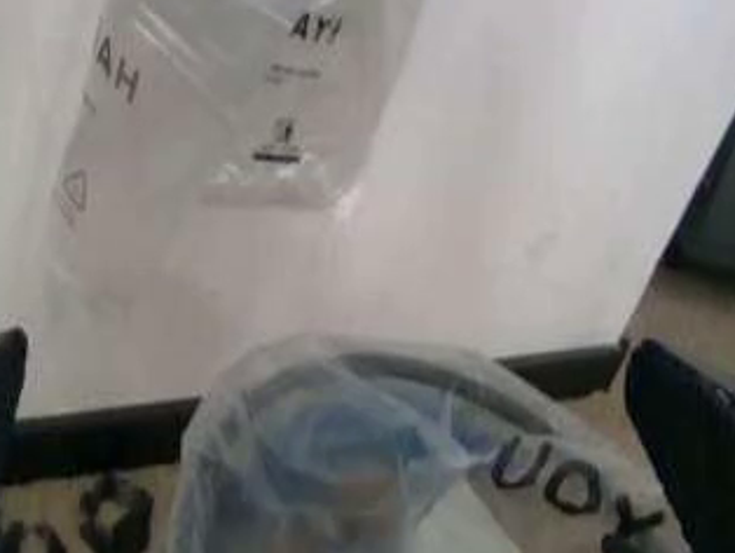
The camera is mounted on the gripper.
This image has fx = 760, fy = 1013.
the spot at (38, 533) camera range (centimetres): 55.4
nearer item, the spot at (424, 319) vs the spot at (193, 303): spot at (193, 303)
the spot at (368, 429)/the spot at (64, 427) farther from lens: spot at (64, 427)
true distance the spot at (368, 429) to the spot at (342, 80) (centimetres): 24.0
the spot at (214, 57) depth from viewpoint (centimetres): 40.8
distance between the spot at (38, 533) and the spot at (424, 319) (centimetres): 36.4
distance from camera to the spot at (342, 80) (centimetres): 54.1
